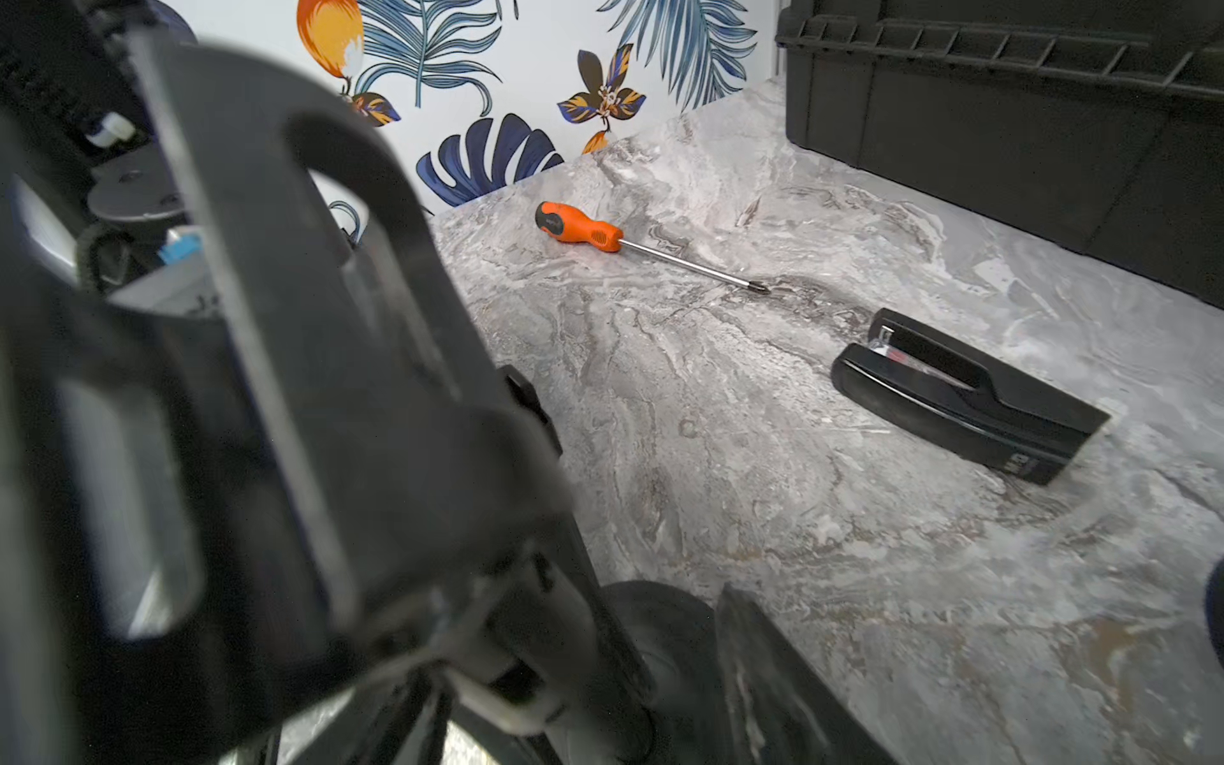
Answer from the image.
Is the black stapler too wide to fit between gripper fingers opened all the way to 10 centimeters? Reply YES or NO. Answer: NO
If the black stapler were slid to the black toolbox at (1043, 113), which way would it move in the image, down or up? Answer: Up
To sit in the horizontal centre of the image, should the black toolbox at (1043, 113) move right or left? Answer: Left
